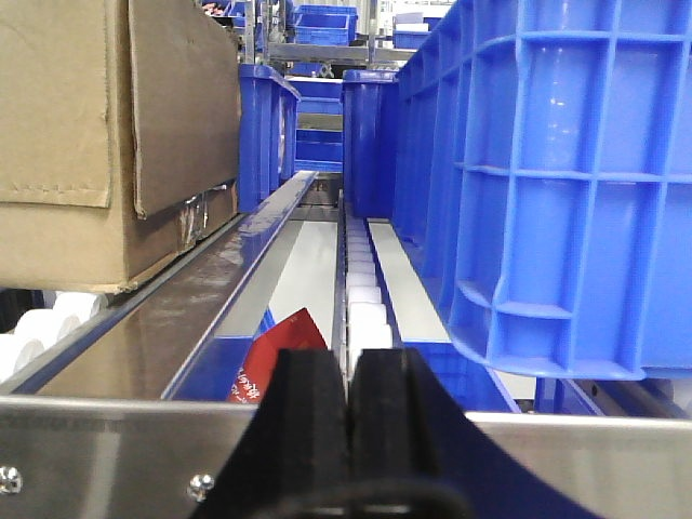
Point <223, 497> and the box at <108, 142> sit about 26.1 centimetres from each other.
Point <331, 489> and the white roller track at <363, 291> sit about 30.2 centimetres from each other.
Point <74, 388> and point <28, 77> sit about 17.2 centimetres from each other.
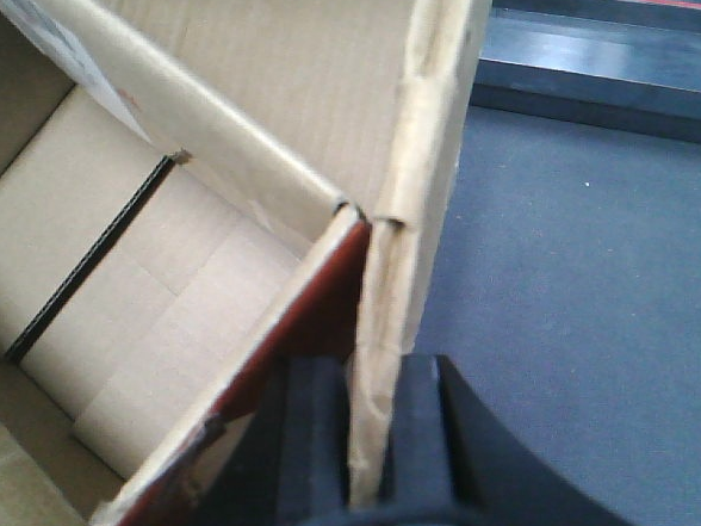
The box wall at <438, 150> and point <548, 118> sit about 68.7 centimetres from each other.
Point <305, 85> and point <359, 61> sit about 2.7 centimetres from each other.
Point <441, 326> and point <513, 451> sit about 52.2 centimetres from each other.
